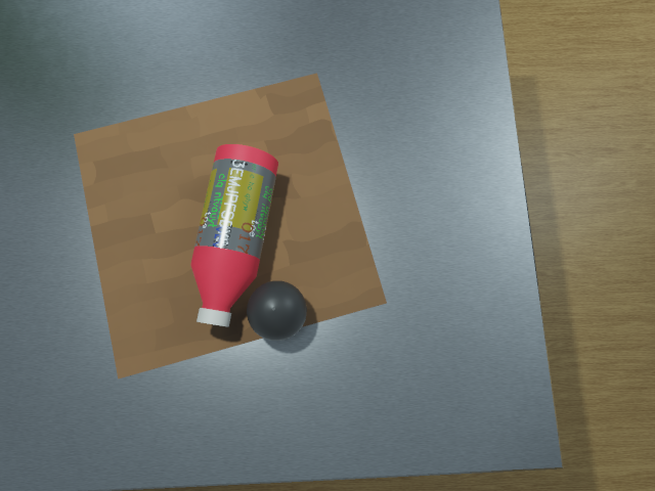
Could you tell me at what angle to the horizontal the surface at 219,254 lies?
1°

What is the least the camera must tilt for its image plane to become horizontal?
11°

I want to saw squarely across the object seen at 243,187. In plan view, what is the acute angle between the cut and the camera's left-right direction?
9°

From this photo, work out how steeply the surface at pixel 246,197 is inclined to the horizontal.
25°

